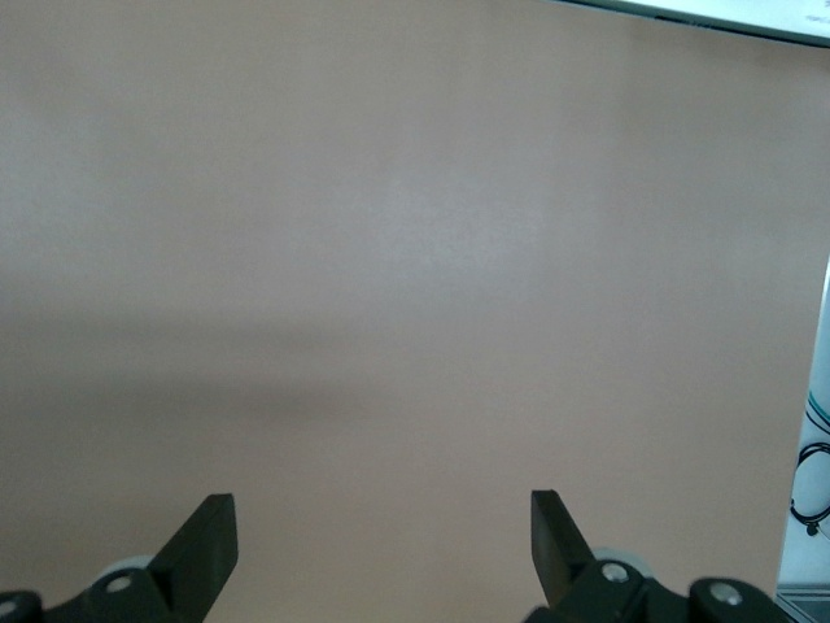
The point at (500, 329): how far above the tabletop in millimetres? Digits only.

0

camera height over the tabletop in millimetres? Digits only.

623

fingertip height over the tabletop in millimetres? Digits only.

465

